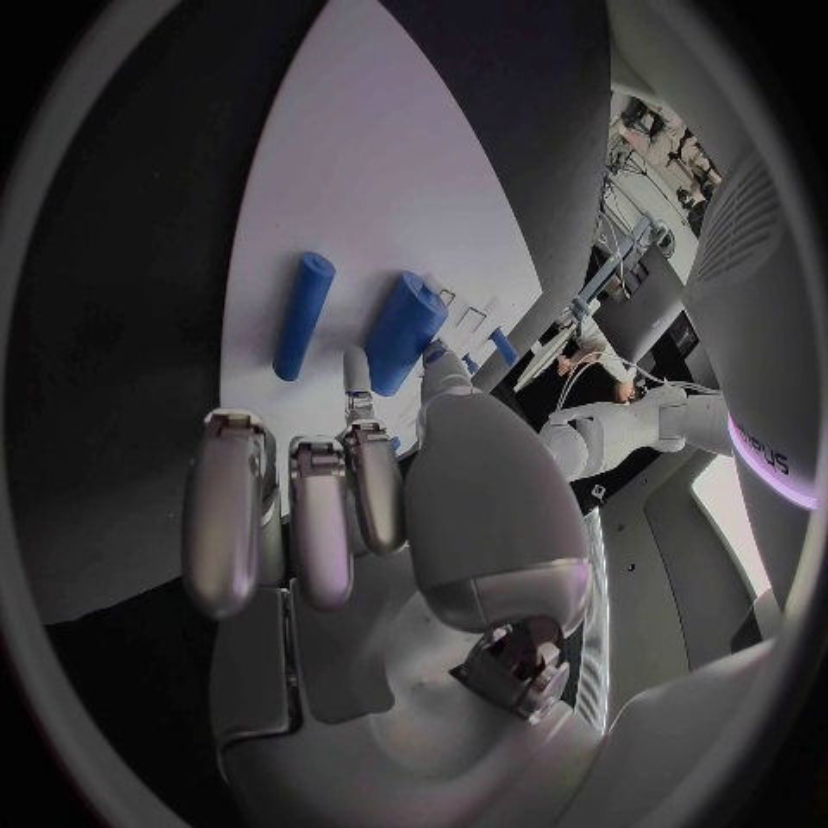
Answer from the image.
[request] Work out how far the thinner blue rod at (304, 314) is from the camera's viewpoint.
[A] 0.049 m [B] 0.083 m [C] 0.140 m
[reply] B
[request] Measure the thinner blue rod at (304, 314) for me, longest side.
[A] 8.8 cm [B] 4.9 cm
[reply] B
